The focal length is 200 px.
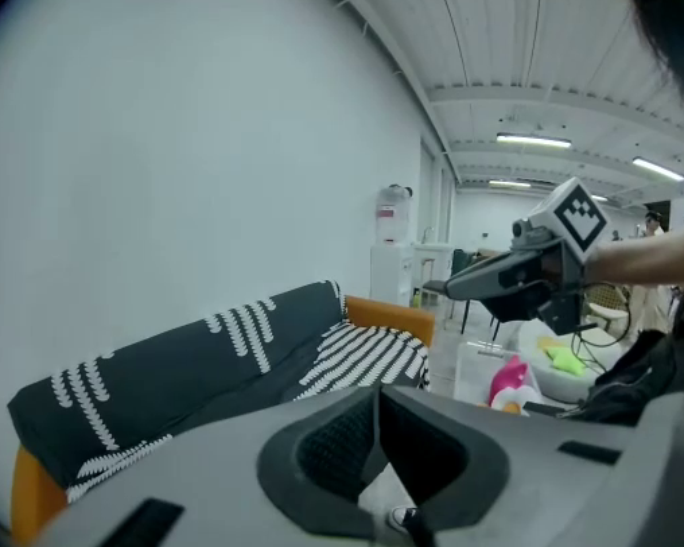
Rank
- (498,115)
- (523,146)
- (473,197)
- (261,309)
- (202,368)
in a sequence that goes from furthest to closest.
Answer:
(473,197) → (523,146) → (498,115) → (261,309) → (202,368)

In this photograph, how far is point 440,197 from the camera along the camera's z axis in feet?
13.990

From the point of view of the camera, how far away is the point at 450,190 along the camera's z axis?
4882 mm

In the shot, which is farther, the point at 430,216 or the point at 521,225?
the point at 430,216

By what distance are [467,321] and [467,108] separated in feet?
10.121

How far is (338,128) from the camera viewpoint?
1.212 m

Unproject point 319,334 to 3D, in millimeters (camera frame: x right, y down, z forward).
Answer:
(-129, 343, 1120)

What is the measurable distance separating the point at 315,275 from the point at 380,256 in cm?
69.0

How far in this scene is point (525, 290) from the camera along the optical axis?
169 millimetres

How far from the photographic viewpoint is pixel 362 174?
4.963ft

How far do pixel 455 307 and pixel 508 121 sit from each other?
313.0cm

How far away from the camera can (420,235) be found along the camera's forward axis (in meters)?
3.109

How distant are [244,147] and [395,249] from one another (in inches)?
49.14

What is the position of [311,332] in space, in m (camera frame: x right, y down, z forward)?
(-0.168, 0.315, 1.080)

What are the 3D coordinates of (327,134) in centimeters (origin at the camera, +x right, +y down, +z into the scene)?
(-10.8, -86.4, 114.3)

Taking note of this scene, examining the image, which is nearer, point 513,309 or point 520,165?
point 513,309

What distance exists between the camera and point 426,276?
2.196 meters

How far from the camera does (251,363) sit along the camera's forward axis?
31.20 inches

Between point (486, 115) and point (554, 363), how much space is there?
3.478 meters

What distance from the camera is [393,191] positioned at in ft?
5.335

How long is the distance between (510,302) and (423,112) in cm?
360.3

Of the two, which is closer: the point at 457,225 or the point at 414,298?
the point at 414,298

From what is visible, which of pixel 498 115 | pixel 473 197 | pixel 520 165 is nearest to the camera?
pixel 498 115
